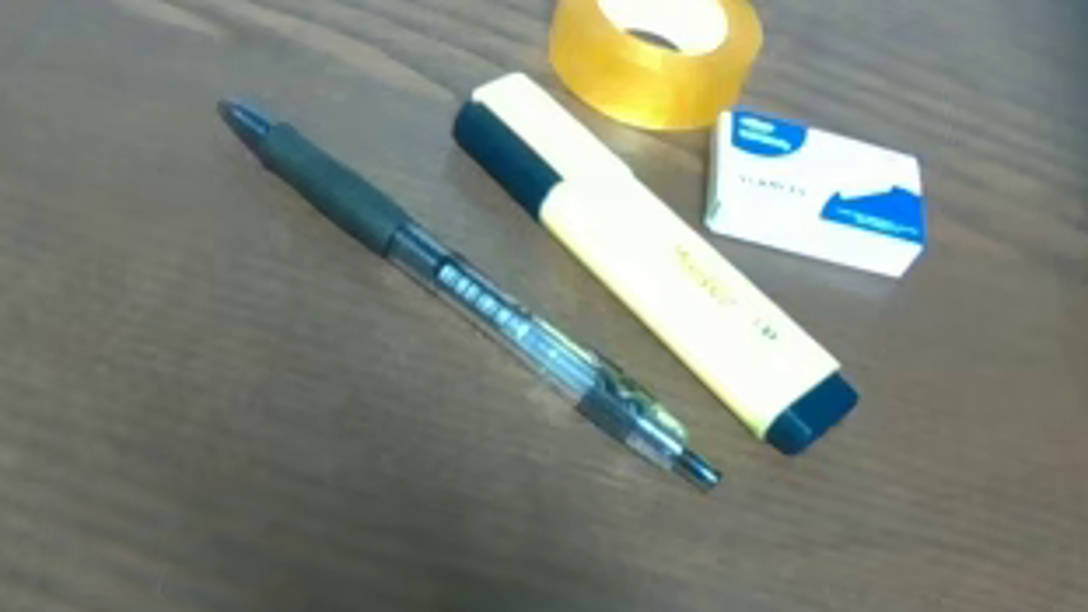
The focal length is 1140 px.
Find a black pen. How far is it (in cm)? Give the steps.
Pixel: (358, 208)
Endpoints: (226, 102), (716, 481)
Size in the image = √((716 − 226)² + (481 − 102)²) = 619 px
Physical size ≈ 14.4 cm
Distance = focal length × physical size ÷ size in the image = 1140 × 14.4 ÷ 619 = 26.5 cm
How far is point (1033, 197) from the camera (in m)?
0.322
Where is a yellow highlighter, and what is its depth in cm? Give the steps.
Pixel: (683, 288)
Endpoints: (478, 87), (826, 427)
Size in the image = √((826 − 478)² + (427 − 87)²) = 487 px
Physical size ≈ 11.5 cm
Distance = focal length × physical size ÷ size in the image = 1140 × 11.5 ÷ 487 = 26.9 cm
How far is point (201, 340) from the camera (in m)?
0.237
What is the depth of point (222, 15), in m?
0.292
